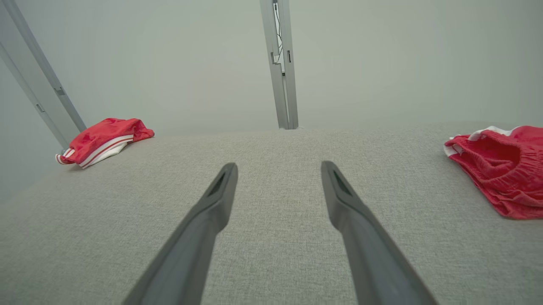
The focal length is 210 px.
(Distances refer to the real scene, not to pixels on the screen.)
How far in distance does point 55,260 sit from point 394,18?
0.844 metres

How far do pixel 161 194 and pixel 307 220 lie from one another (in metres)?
0.221

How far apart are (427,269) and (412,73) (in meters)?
0.619

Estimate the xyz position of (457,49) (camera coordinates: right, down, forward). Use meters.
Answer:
(0.521, -0.286, 0.556)

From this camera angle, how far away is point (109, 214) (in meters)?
0.295

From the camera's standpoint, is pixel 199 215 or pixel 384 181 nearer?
pixel 199 215

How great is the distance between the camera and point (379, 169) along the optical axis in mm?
294

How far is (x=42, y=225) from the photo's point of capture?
300 millimetres

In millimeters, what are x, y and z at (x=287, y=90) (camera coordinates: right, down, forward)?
(58, -211, 718)

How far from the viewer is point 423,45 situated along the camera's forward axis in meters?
0.569

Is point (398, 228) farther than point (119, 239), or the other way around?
point (119, 239)

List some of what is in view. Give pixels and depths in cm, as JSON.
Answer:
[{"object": "crumpled garment", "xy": [113, 137], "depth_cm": 49.2}]

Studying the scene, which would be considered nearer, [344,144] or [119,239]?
[119,239]

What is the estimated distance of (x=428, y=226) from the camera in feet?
0.684

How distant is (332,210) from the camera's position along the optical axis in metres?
0.086

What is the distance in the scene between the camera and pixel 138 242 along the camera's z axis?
0.246 meters

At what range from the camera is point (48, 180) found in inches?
17.32

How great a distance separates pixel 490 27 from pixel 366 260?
2.636 ft
